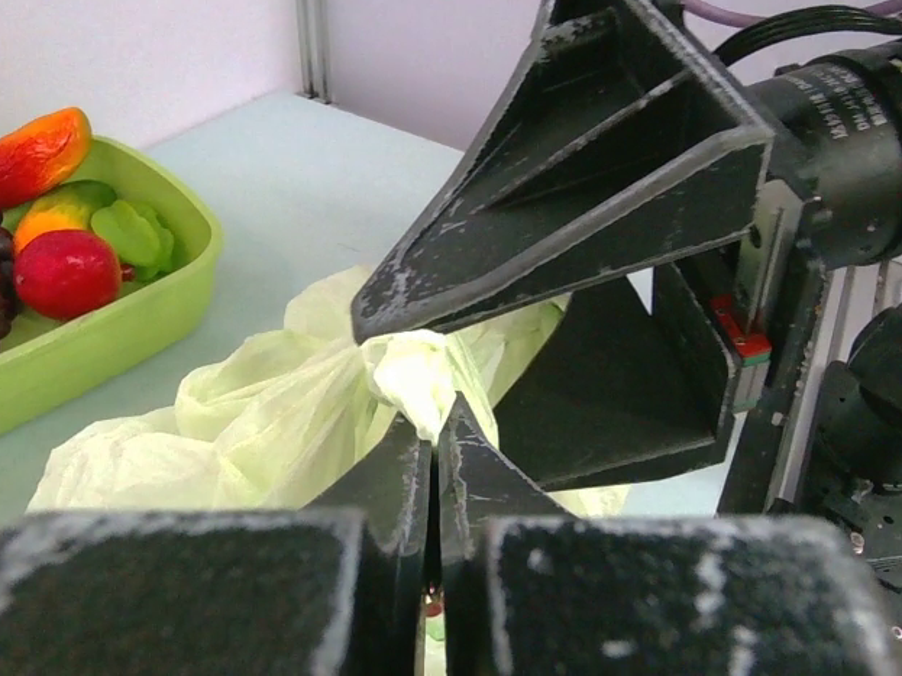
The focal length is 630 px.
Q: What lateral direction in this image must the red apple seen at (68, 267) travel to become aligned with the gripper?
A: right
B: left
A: A
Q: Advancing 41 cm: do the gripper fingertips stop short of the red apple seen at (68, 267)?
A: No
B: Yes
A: A
